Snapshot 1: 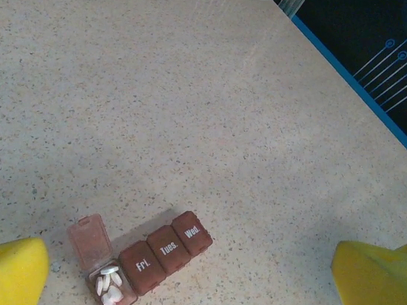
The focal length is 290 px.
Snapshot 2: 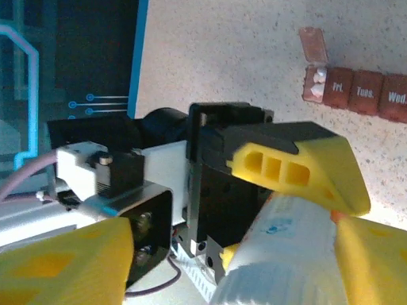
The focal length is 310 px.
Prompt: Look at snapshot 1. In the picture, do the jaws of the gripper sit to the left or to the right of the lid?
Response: Right

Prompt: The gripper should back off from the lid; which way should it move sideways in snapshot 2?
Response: Left

